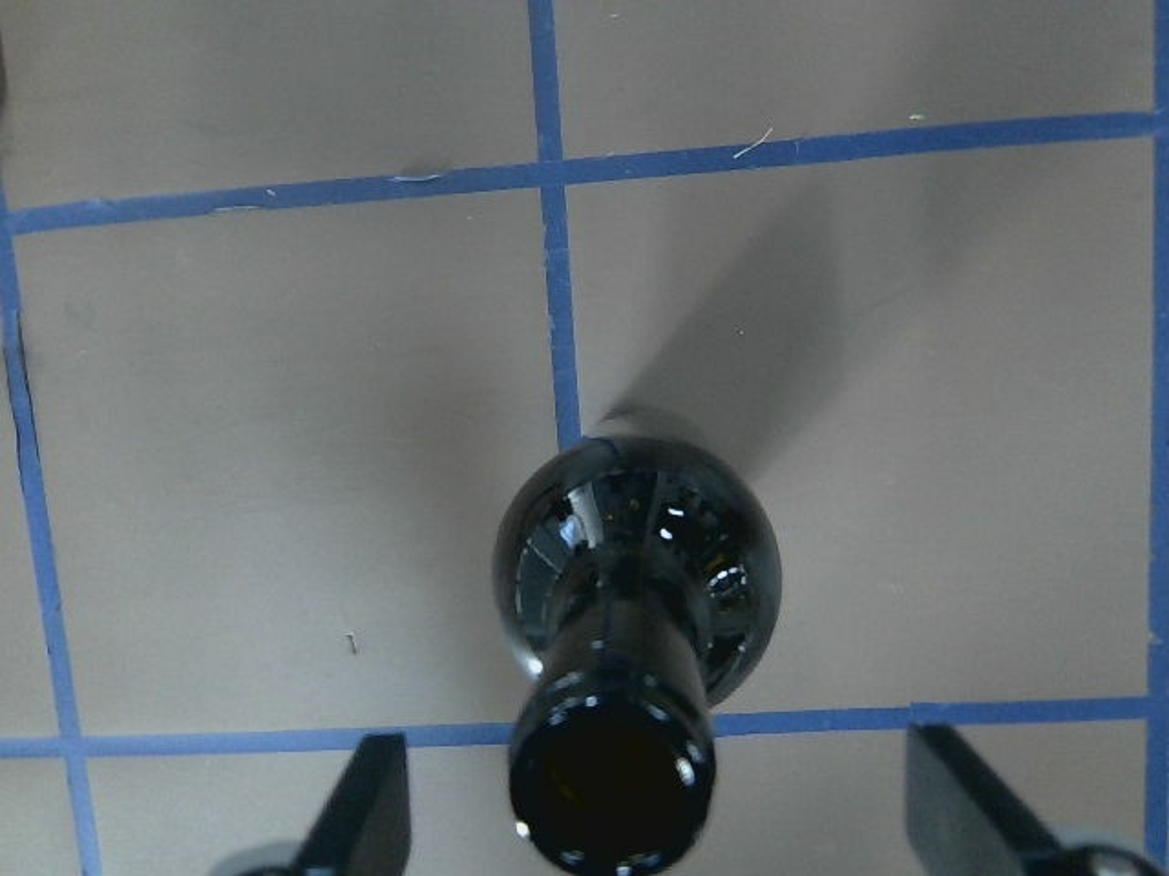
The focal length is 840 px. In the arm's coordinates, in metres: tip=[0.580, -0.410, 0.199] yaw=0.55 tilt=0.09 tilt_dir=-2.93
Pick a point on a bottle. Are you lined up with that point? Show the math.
Bottle: at (629, 586)
Going straight down, the gripper lands at: (652, 749)
Offset right in the picture ≈ -0.005 m
Offset up in the picture ≈ 0.029 m
Picture right, in the arm's axes = (cos(yaw), sin(yaw)) = (cos(0.55), sin(0.55)) = (0.853, 0.523)
Picture up, in the arm's axes = (-sin(yaw), cos(yaw)) = (-0.523, 0.853)
Move = offset right × picture right + offset up × picture up = -0.005 × (0.853, 0.523) + 0.029 × (-0.523, 0.853) = (-0.019, 0.022) m
New position = tip + move = (0.580, -0.410) + (-0.019, 0.022) = (0.561, -0.388) m
Length of the move = √((-0.019)² + 0.022²) = 0.029 m
Lined up (within 0.02 m)? 0.029 ≥ 0.02, so no
